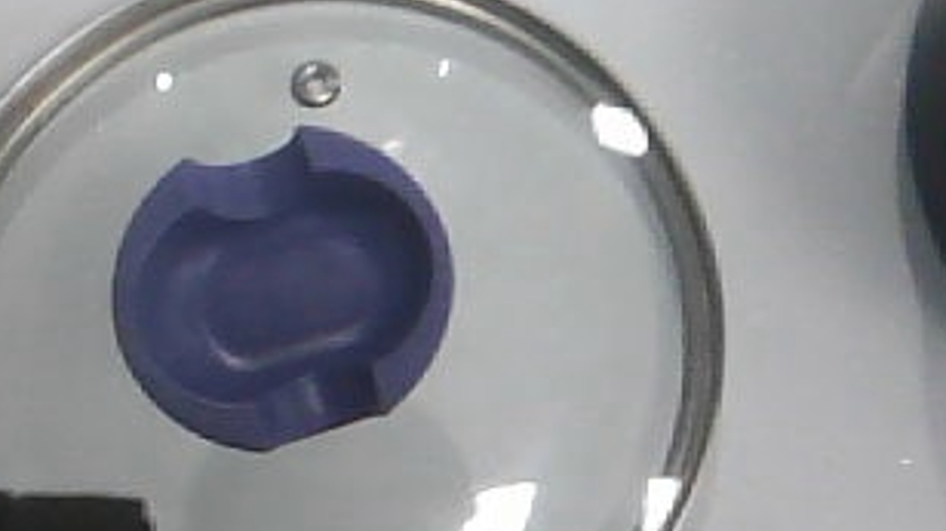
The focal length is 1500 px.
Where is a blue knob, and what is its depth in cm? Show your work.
Position in the image: (281, 280)
Edges: (116, 335), (446, 246)
Size in pixels = √((446 − 116)² + (335 − 246)²) = 342 px
True size ≈ 6.0 cm
Depth = focal length × true size ÷ size in pixels = 1500 × 6.0 ÷ 342 = 26.3 cm
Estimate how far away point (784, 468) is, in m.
0.323
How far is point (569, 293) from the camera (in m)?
0.330
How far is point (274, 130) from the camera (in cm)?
33.6
